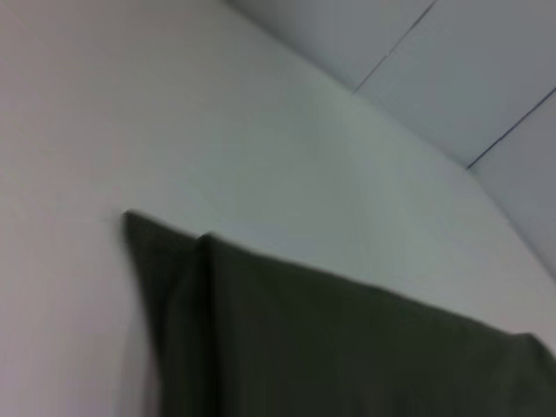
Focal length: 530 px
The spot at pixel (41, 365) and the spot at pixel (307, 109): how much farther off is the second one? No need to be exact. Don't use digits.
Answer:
forty-eight centimetres
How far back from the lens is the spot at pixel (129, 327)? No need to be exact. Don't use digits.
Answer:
twenty-five centimetres
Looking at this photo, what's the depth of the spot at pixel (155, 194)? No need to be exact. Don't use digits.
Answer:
thirty-four centimetres
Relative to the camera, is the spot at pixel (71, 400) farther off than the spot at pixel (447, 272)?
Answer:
no
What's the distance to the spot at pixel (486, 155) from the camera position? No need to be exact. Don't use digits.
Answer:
one hundred twelve centimetres
